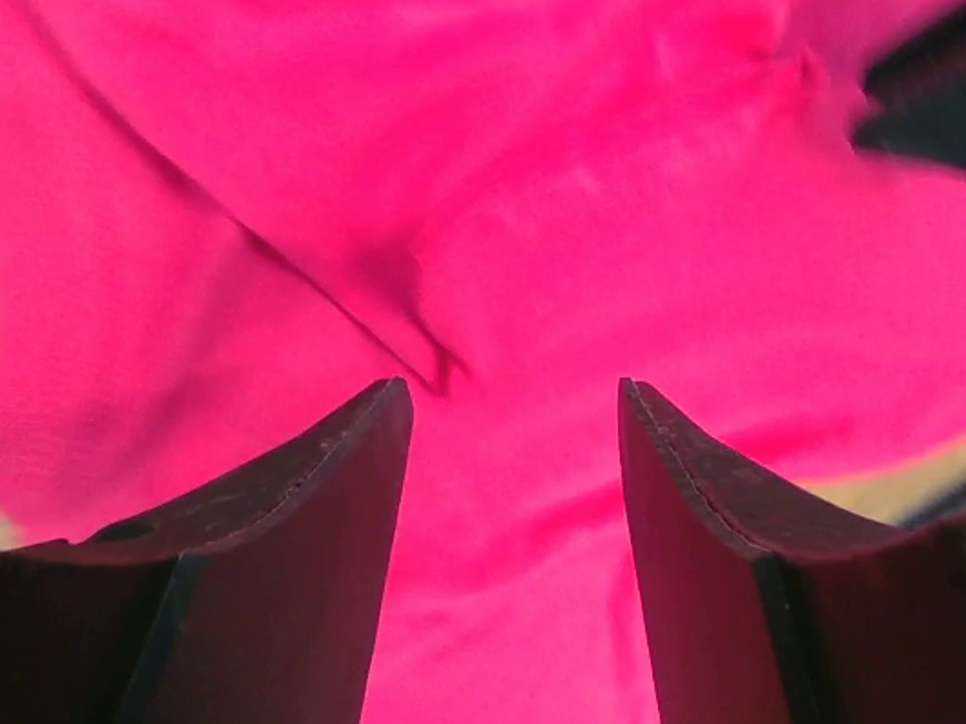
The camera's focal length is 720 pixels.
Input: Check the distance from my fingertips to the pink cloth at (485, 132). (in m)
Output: 0.086
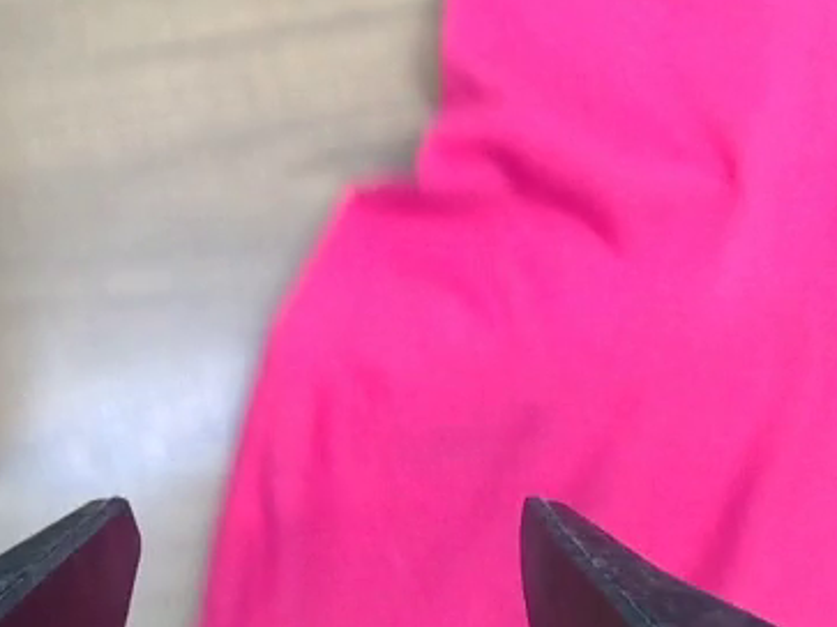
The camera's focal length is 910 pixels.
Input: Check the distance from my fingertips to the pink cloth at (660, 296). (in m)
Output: 0.158
